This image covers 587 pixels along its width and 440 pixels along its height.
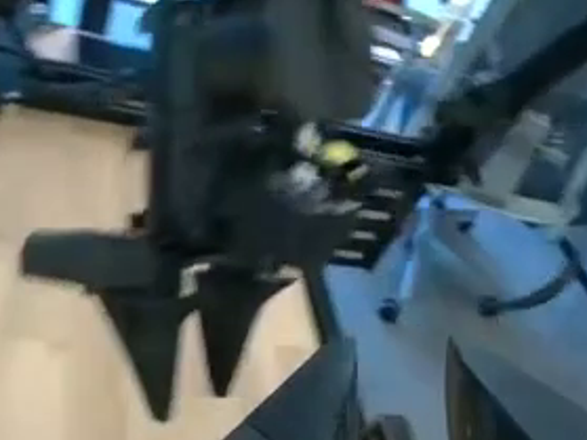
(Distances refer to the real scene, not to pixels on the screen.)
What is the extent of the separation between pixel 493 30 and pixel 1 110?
1270mm

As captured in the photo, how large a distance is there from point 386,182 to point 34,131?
463 mm

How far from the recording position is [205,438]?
0.564 m

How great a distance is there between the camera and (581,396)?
2.200m

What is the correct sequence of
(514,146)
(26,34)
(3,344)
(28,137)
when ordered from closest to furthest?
(3,344) < (28,137) < (26,34) < (514,146)

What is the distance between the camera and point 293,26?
297 mm

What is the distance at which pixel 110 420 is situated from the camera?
0.546 metres

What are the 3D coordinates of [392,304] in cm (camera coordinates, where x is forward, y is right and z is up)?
(209.0, 30.9, -26.1)

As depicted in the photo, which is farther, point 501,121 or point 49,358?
point 501,121

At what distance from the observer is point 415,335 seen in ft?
6.887

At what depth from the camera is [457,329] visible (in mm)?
2196

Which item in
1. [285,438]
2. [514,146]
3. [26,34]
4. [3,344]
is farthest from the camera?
[514,146]

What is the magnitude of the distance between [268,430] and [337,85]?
0.839 feet

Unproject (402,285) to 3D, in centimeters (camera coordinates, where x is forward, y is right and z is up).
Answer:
(215.4, 35.2, -20.9)

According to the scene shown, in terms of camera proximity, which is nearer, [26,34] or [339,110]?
[339,110]

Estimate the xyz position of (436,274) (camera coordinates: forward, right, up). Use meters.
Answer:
(2.366, 0.506, -0.193)

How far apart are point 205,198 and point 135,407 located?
0.293m

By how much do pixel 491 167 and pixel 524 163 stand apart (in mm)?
94

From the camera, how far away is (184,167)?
331mm

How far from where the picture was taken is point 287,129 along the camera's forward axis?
0.310 m

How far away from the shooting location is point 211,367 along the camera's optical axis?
0.423 metres

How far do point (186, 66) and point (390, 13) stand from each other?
1731 mm

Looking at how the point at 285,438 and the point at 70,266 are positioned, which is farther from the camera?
the point at 70,266
